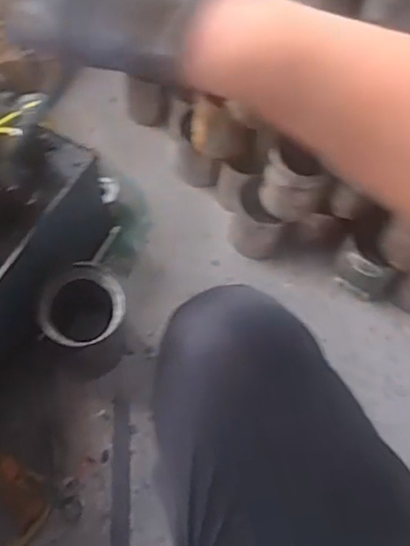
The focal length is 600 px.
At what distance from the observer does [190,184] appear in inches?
43.68

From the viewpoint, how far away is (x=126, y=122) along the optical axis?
1.12 m

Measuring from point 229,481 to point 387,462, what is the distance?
0.14 metres

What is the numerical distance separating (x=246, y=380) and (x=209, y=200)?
56.4 centimetres

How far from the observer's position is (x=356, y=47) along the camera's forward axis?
0.31m

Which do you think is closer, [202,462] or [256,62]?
[256,62]

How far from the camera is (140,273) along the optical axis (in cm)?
103.8

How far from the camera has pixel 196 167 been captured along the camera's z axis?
1.10 meters

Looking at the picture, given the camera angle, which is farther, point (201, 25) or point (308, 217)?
point (308, 217)

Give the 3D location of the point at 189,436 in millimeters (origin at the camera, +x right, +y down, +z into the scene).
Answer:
(-16, 131, 537)

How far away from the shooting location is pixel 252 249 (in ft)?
3.59

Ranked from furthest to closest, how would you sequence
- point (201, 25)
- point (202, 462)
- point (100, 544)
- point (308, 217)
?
point (308, 217) → point (100, 544) → point (202, 462) → point (201, 25)

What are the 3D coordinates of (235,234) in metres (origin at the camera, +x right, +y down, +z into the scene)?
(0.051, -0.077, 1.093)

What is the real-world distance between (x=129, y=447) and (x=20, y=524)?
0.18 metres

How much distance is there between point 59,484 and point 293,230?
0.55 meters

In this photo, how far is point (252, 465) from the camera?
53.6 centimetres

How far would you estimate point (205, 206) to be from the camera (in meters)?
1.06

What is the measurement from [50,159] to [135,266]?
0.933 ft

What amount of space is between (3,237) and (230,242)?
0.46m

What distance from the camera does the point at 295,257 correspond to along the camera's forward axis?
1118 mm

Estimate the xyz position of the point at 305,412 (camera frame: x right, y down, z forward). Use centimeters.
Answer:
(8.1, 11.2, 55.7)

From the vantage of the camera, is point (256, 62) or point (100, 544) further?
point (100, 544)

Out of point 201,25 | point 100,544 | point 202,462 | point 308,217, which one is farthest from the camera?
point 308,217
